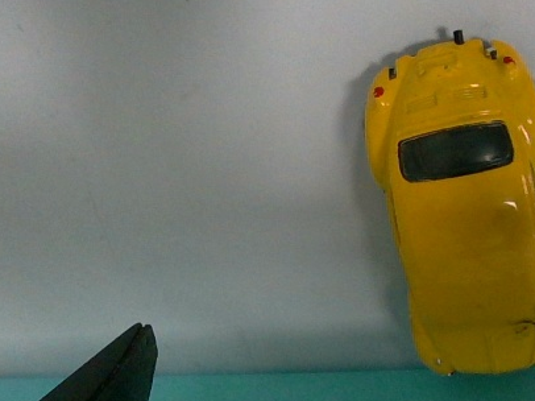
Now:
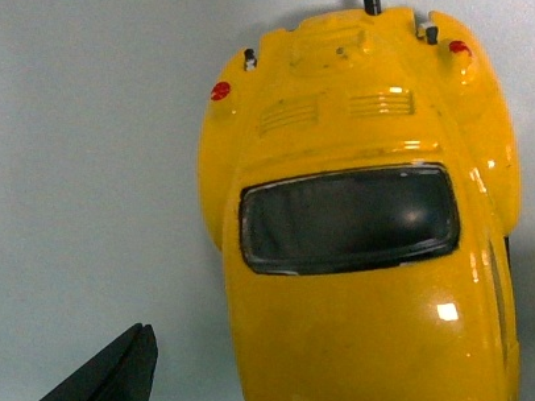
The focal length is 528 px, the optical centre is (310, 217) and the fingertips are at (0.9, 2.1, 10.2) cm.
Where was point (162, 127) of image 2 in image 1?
[329, 120]
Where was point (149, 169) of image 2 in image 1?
[321, 146]
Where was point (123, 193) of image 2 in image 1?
[307, 163]
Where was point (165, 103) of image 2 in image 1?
[330, 105]
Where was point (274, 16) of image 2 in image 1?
[401, 48]
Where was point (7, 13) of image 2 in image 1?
[240, 61]
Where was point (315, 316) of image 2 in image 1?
[441, 200]
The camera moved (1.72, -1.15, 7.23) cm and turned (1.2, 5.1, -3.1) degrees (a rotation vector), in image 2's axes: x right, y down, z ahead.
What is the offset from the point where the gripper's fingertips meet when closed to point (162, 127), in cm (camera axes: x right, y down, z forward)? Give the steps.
Match in image 1: (329, 120)
Lens distortion: small
Corrected for the turn = (329, 120) rotated by (-1.2, -5.1, 3.1) degrees = (287, 131)
Parallax in x = 287 - 162 = 125 px
Pixels from centre = 287 - 310 = -23 px
Depth = (focal length * move right - pixels from centre * move ahead) / parallax = (528 * 1.72 - (-23) * 7.23) / 125 = (908.16 - (-166.29)) / 125 = 1074.45 / 125 = 8.6 cm
Right of the camera = (x - centre x) * depth / focal length = (162 - 310) * 8.6 / 528 = -2.4 cm
Down from the camera = (y - centre y) * depth / focal length = (127 - 217) * 8.6 / 528 = -1.5 cm
Offset = (right, down, depth) - fingertips = (-2.4, -1.5, 8.6) - (0.9, 2.1, 10.2) = (-3.3, -3.6, -1.6) cm
Would closing now pinch that exact spot? no
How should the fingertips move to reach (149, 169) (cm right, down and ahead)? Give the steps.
Match in image 1: (321, 146)
Lens distortion: small
Corrected for the turn = (321, 146) rotated by (-1.2, -5.1, 3.1) degrees = (278, 157)
Parallax in x = 278 - 149 = 129 px
Pixels from centre = 278 - 310 = -32 px
Depth = (focal length * move right - pixels from centre * move ahead) / parallax = (528 * 1.72 - (-32) * 7.23) / 129 = (908.16 - (-231.36)) / 129 = 1139.52 / 129 = 8.8 cm
Right of the camera = (x - centre x) * depth / focal length = (149 - 310) * 8.8 / 528 = -2.7 cm
Down from the camera = (y - centre y) * depth / focal length = (169 - 217) * 8.8 / 528 = -0.8 cm
Offset = (right, down, depth) - fingertips = (-2.7, -0.8, 8.8) - (0.9, 2.1, 10.2) = (-3.6, -2.9, -1.4) cm
Would closing now pinch that exact spot? no
